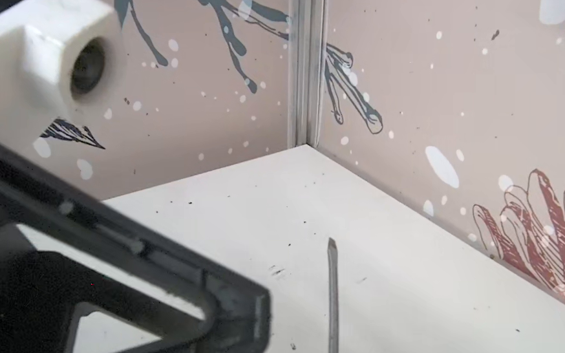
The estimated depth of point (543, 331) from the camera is 15 inches.
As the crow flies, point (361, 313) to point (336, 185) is 9 inches.
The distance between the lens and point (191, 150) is 27 inches.
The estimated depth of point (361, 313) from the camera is 16 inches.
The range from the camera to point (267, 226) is 21 inches.
